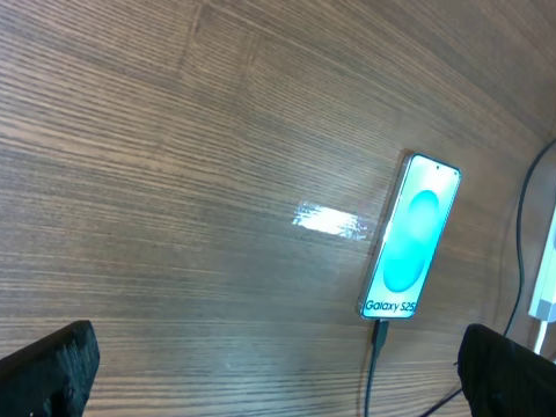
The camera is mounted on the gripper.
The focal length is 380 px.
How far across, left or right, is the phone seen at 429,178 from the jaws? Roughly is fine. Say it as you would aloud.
twelve centimetres to the right
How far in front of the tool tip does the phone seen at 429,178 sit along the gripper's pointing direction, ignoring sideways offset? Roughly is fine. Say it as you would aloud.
twenty-two centimetres
